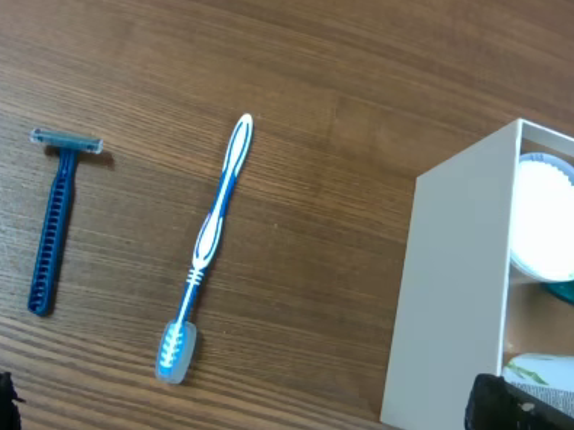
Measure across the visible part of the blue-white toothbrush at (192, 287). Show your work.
Actual span: about 17.8 cm
Opposite edges: (167, 380), (237, 122)
Span in pixels = sqrt((237 - 167)^2 + (380 - 122)^2) = 267 px
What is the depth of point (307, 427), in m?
0.30
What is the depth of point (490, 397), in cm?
8.7
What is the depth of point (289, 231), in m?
0.33
